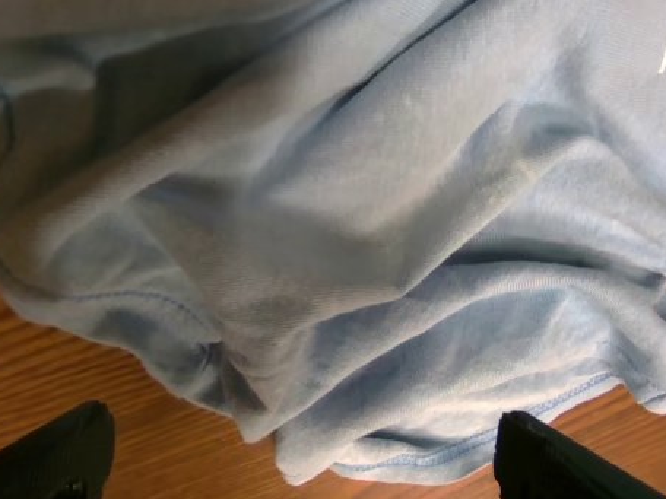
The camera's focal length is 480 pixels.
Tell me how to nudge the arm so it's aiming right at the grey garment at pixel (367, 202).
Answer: 1.8 cm right, then 2.5 cm up.
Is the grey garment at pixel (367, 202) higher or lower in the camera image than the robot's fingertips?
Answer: Higher.
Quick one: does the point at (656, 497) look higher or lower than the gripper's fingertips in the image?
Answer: Lower.
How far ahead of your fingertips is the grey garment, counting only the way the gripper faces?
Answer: Around 6.6 cm.
